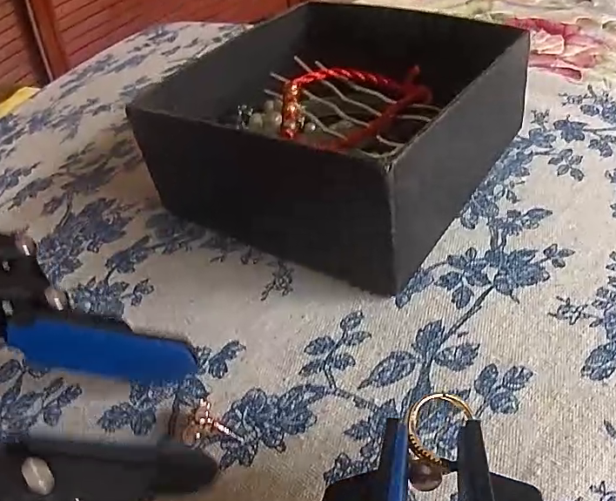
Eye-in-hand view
Depth order question: does the spot at pixel (555, 117) come after the spot at pixel (311, 369) going away from the camera? (Y/N)
Y

Give an estimate of the distance between the spot at pixel (555, 117) and the spot at pixel (389, 397).
188 mm

What is the distance between the camera and the spot at pixel (269, 495)?
142 mm

